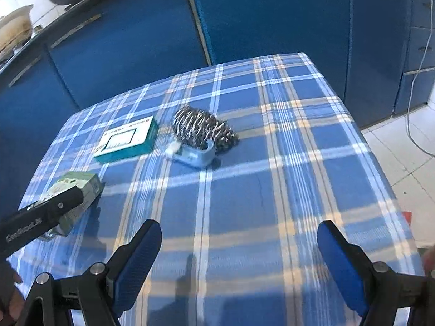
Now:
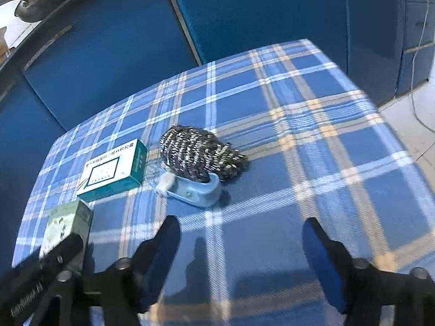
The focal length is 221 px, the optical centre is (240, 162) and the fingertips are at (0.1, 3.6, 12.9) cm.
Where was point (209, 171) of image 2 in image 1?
[208, 140]
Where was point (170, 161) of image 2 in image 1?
[178, 131]
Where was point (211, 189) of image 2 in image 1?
[207, 153]
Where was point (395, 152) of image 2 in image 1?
[355, 143]
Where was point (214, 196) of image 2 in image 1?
[208, 157]
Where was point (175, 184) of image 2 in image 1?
[180, 151]
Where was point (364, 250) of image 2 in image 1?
[316, 207]
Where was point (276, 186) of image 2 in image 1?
[256, 157]
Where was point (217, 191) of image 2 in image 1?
[211, 153]
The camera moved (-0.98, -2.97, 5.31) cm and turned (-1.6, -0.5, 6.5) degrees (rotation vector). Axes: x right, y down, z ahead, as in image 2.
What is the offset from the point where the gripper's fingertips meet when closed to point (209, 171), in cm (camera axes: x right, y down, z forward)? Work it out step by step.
Same point in image 1: (208, 140)
Lens distortion: small
With the camera's turn undone = (208, 140) rotated by (1.6, 0.5, -6.5) degrees = (207, 137)
Disparity in y = 137 - 171 = -34 px
Pixels from centre = 137 - 162 = -25 px
Depth = (focal length * move down - pixels from centre * move ahead) / disparity = (221 * (-2.97) - (-25) * 5.31) / (-34) = (-656.37 - (-132.75)) / (-34) = -523.62 / (-34) = 15.4 cm
Right of the camera = (x - centre x) * depth / focal length = (209 - 240) * 15.4 / 221 = -2.2 cm
Down from the camera = (y - centre y) * depth / focal length = (171 - 162) * 15.4 / 221 = 0.6 cm
Offset = (right, down, depth) - fingertips = (-2.2, 0.6, 15.4) - (0.1, 3.6, 12.9) = (-2.3, -3.0, 2.5) cm
If I closed now, would that point be between the fingertips? no
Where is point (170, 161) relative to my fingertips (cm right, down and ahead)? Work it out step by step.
Same point in image 1: (178, 131)
Lens distortion: small
With the camera's turn undone = (178, 131) rotated by (1.6, 0.5, -6.5) degrees = (176, 132)
Disparity in y = 132 - 161 = -29 px
Pixels from centre = 132 - 162 = -30 px
Depth = (focal length * move down - pixels from centre * move ahead) / disparity = (221 * (-2.97) - (-30) * 5.31) / (-29) = (-656.37 - (-159.3)) / (-29) = -497.07 / (-29) = 17.1 cm
Right of the camera: about -5.7 cm
Down from the camera: about -0.1 cm
Offset = (right, down, depth) - fingertips = (-5.7, -0.1, 17.1) - (0.1, 3.6, 12.9) = (-5.8, -3.7, 4.2) cm
If I closed now, would that point be between the fingertips? no
